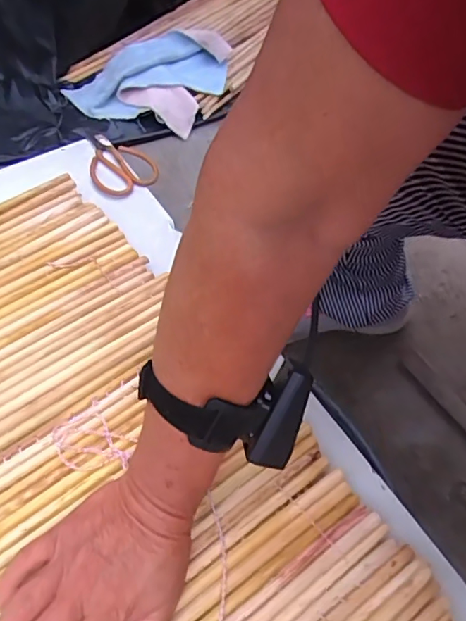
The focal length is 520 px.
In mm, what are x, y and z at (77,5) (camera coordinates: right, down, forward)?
(-293, -573, 956)

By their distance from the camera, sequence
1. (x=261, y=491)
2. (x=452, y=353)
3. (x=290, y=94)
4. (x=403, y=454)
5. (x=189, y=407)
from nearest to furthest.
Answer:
(x=290, y=94) → (x=189, y=407) → (x=261, y=491) → (x=403, y=454) → (x=452, y=353)

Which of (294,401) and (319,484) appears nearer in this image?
(294,401)

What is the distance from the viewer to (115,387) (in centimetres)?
43.8

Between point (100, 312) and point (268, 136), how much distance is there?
12.15 inches

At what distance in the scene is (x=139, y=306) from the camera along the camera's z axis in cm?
48.2

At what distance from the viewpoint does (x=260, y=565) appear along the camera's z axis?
37.2 centimetres

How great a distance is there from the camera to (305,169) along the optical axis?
20.6 cm

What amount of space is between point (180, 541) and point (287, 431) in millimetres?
100

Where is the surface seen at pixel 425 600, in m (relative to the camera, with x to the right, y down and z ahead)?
(0.135, 0.205, 0.371)

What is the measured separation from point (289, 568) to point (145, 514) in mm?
113

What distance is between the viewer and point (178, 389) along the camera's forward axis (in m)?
0.29

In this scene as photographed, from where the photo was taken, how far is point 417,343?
726 millimetres

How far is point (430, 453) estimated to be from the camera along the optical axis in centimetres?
63.8

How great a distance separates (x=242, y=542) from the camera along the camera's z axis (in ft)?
1.24

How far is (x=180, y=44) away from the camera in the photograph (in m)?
1.00

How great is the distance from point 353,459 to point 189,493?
0.17 meters

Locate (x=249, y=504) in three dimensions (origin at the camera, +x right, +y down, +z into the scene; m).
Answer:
(0.012, 0.148, 0.394)

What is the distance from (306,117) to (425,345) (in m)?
0.59

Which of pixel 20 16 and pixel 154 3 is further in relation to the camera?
pixel 154 3

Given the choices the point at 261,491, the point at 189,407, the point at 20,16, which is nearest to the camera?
the point at 189,407

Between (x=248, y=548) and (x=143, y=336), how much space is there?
0.20 metres

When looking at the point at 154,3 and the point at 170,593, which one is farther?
the point at 154,3
